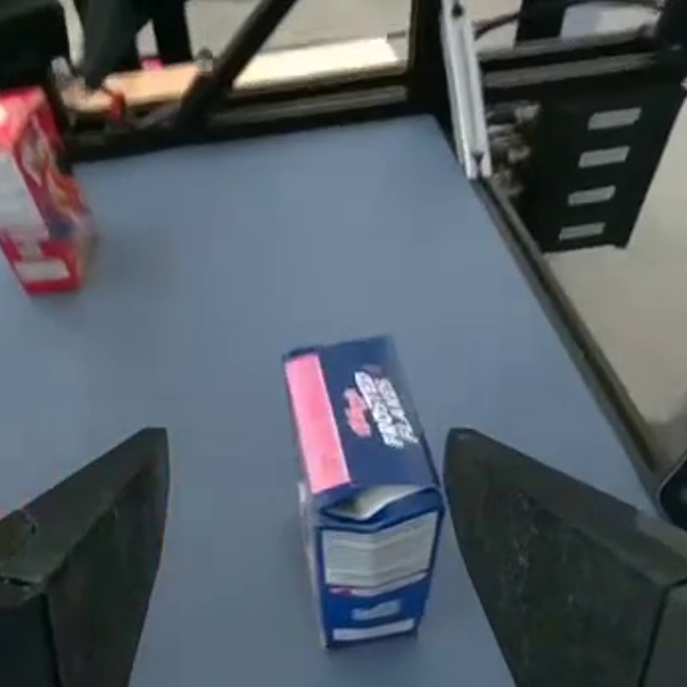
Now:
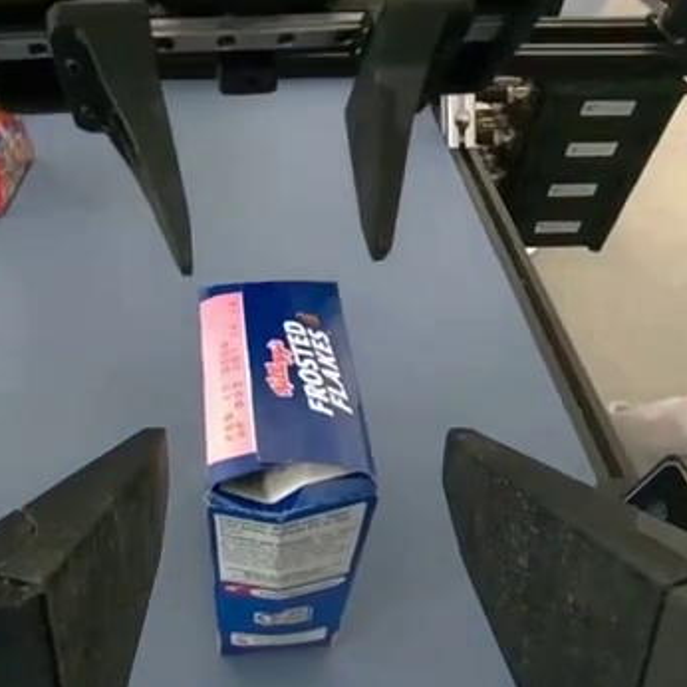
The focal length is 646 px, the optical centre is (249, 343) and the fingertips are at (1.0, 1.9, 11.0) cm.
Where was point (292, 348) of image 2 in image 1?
[364, 395]
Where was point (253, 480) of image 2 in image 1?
[348, 502]
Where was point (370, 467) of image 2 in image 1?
[436, 483]
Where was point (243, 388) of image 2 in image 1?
[331, 431]
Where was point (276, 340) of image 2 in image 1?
[351, 389]
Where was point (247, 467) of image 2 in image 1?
[344, 493]
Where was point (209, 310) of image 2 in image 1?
[293, 370]
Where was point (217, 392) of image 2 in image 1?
[311, 436]
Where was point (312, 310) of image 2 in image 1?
[375, 361]
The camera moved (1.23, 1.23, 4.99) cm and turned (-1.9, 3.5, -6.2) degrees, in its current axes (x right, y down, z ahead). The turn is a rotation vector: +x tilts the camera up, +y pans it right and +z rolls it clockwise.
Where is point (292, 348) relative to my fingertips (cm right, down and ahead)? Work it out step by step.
Same point in image 1: (364, 395)
Lens distortion: small
With the camera's turn undone = (364, 395) rotated by (1.9, -3.5, 6.2) degrees = (318, 383)
Disparity in y = 383 - 348 = 35 px
Pixels from centre = 383 - 343 = 40 px
Depth = (focal length · move down - pixels from centre · move ahead) / disparity = (646 · 1.23 - 40 · 4.99) / 35 = (794.58 - 199.6) / 35 = 594.98 / 35 = 17.0 cm
Right of the camera = (x - centre x) · depth / focal length = (292 - 249) · 17.0 / 646 = 1.1 cm
Down from the camera = (y - centre y) · depth / focal length = (348 - 343) · 17.0 / 646 = 0.1 cm
Offset = (right, down, depth) - fingertips = (1.1, 0.1, 17.0) - (1.0, 1.9, 11.0) = (0.1, -1.8, 6.0) cm
Between the fingers? no
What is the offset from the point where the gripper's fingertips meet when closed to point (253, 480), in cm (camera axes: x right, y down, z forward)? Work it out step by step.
Same point in image 1: (348, 502)
Lens distortion: small
With the camera's turn undone = (348, 502) rotated by (1.9, -3.5, 6.2) degrees = (291, 486)
Disparity in x = 291 - 253 = 38 px
Pixels from centre = 291 - 249 = 42 px
Depth = (focal length · move right - pixels from centre · move ahead) / disparity = (646 · 1.23 - 42 · 4.99) / 38 = (794.58 - 209.58) / 38 = 585 / 38 = 15.4 cm
Right of the camera = (x - centre x) · depth / focal length = (253 - 249) · 15.4 / 646 = 0.1 cm
Down from the camera = (y - centre y) · depth / focal length = (480 - 343) · 15.4 / 646 = 3.3 cm
Offset = (right, down, depth) - fingertips = (0.1, 3.3, 15.4) - (1.0, 1.9, 11.0) = (-0.9, 1.4, 4.4) cm
Between the fingers? no
